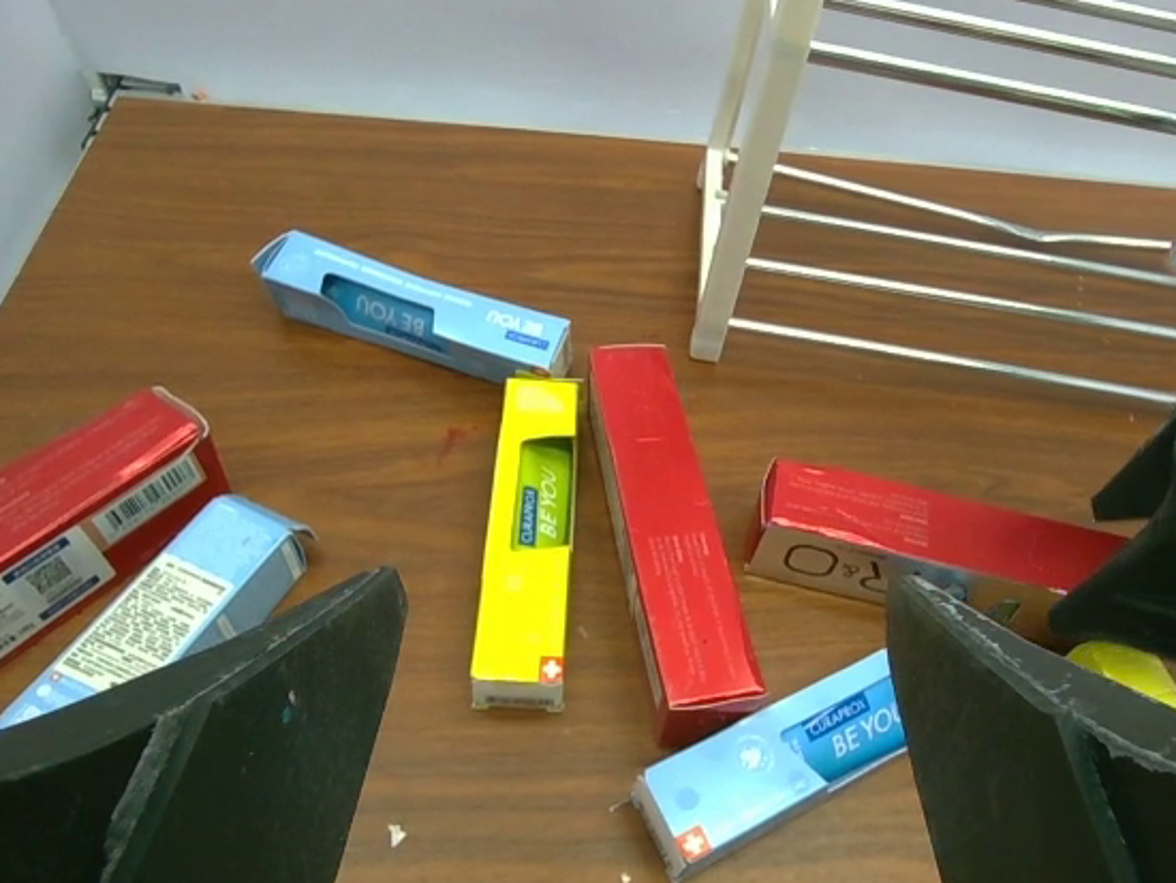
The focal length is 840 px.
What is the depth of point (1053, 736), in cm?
8.2
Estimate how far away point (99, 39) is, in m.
0.566
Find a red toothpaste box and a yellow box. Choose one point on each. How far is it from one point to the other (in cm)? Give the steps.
Red toothpaste box: at (828, 531), depth ≈ 37.3 cm
Yellow box: at (529, 548), depth ≈ 35.9 cm
Gap across the image ≈ 13.1 cm
Depth gap = 37.3 - 35.9 = 1.4 cm
Distance = √(gap across the image² + depth gap²) = √(13.1² + 1.4²) = 13.2 cm
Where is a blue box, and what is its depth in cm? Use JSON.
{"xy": [323, 285], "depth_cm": 43.3}
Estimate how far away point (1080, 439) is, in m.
0.508
